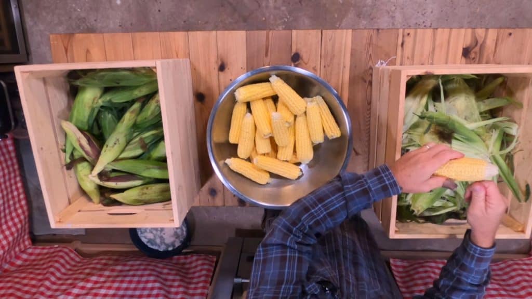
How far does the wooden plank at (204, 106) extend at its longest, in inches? It measures roughly 23.2 inches.
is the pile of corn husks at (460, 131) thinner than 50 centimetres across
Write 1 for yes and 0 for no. 1
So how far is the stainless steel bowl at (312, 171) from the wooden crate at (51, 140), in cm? I get 79.2 centimetres.
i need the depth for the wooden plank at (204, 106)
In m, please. Estimated at 1.559 metres.
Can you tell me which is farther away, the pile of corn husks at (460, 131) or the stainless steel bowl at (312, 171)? The stainless steel bowl is the more distant one.
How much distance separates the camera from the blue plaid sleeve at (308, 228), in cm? About 114.5 centimetres from the camera.
